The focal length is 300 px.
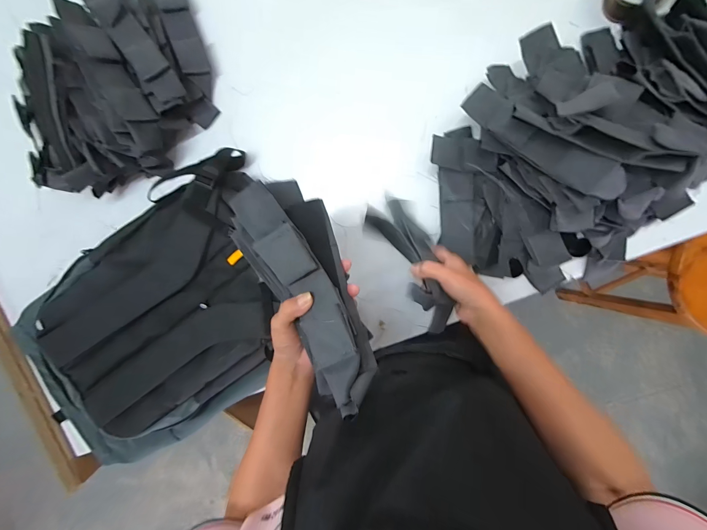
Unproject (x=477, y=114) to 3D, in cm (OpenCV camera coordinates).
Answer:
(16.8, -20.3, 41.0)

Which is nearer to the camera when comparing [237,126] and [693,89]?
[693,89]

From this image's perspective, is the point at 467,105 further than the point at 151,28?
No

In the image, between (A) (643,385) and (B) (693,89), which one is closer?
(B) (693,89)

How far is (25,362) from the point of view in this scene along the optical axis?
65.2 centimetres

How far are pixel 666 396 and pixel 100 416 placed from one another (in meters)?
1.875

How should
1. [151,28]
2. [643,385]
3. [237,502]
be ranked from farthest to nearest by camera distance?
[643,385], [151,28], [237,502]

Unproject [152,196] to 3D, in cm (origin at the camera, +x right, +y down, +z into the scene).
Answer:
(-29.8, -10.1, 45.2)

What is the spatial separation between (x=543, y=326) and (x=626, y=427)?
0.493m

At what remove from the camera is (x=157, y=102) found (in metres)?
0.457

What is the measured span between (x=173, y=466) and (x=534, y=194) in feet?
7.881

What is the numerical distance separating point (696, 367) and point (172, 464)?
8.797ft

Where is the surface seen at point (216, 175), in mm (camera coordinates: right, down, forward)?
(-205, -134, 457)

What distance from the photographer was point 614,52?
0.419 metres

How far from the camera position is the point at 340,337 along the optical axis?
0.290 metres

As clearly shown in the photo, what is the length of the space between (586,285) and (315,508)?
1.179 metres

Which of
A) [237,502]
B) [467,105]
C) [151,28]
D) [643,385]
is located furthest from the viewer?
[643,385]

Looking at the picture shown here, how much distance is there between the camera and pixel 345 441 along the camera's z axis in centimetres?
26.3

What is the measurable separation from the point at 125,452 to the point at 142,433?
0.152 meters

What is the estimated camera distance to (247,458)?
33.9cm

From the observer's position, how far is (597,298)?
39.01 inches

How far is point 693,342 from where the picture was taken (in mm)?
1174

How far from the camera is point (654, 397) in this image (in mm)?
1239
